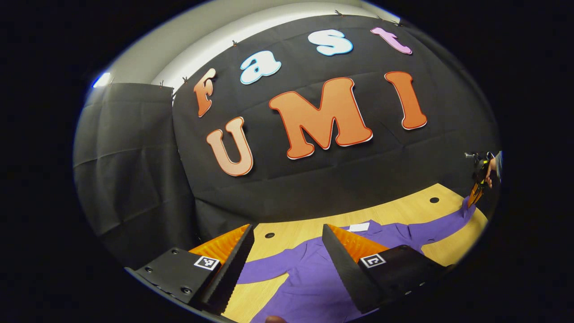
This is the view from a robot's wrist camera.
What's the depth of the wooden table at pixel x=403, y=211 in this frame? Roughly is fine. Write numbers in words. Four hundred ninety millimetres
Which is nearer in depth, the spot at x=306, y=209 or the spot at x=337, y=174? The spot at x=337, y=174
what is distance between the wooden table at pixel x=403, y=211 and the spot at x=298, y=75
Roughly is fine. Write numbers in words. Eight hundred seventy-three millimetres
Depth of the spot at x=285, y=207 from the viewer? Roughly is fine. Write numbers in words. Seven hundred eighty-seven millimetres
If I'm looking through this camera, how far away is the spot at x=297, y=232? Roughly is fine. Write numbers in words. Six hundred eighty-six millimetres
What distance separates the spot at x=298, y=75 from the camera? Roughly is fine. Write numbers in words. Five hundred twenty-three millimetres
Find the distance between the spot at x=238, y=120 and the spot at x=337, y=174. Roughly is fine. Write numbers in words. Five hundred eighty millimetres
